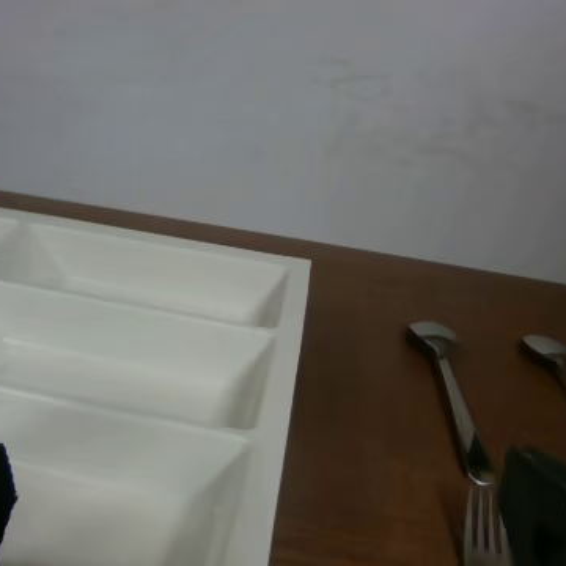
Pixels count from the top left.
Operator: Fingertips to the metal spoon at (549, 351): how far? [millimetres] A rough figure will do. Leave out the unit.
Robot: 449
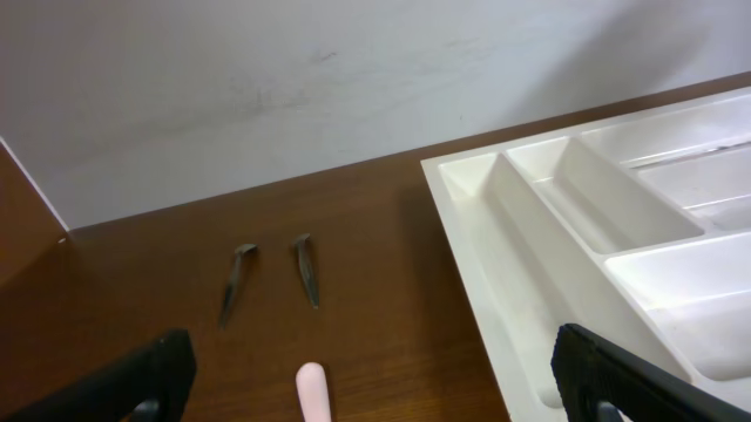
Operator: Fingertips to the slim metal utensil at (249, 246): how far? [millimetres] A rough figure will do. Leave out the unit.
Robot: 406
